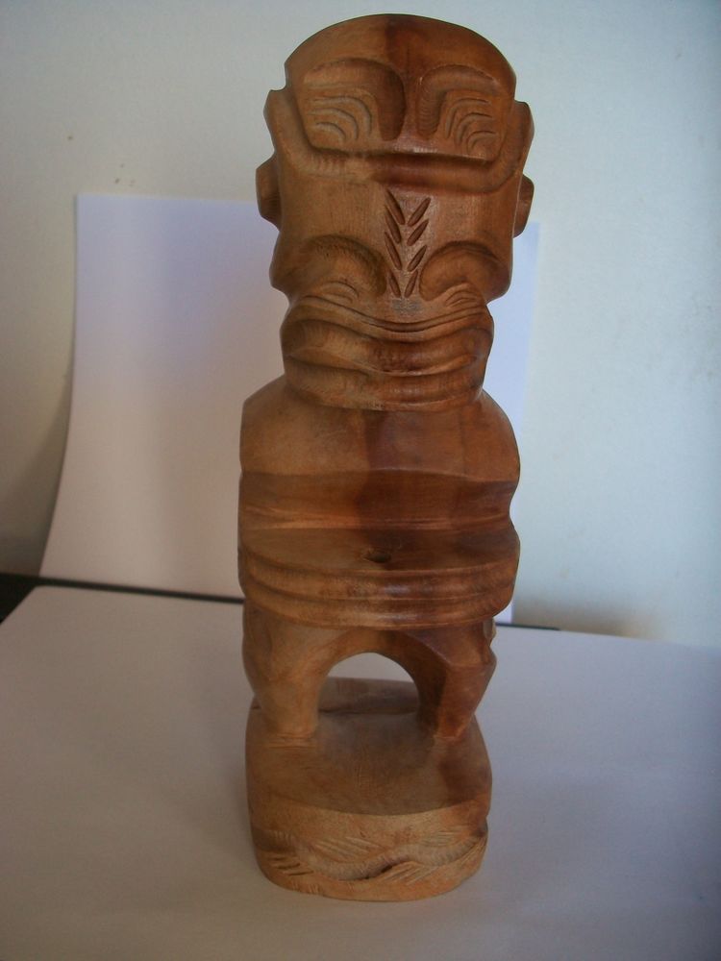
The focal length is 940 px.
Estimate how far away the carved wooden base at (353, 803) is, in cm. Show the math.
Edges: (246, 789), (492, 789)
Real span: about 6.7 cm
Span in pixels = 492 - 246 = 246 px
Distance from the camera = focal length * real span / span in pixels = 940 * 6.7 / 246 = 25.6 cm
